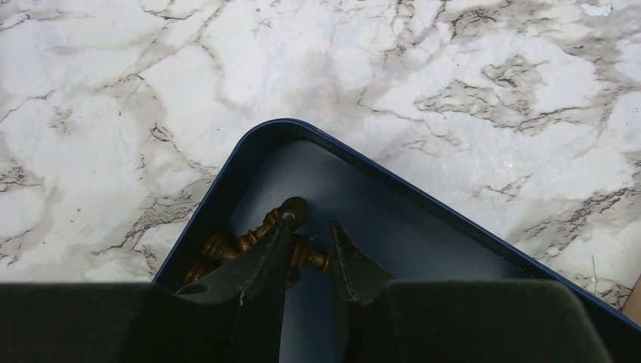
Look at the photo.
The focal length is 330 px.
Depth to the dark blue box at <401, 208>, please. roughly 18.0 centimetres
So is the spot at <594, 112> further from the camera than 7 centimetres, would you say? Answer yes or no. yes
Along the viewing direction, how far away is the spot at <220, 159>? roughly 18.8 centimetres
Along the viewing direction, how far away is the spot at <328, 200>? roughly 18.2 centimetres
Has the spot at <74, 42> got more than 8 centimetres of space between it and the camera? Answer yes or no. yes
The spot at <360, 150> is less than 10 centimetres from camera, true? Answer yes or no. no
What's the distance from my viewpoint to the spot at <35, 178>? roughly 19.3 centimetres
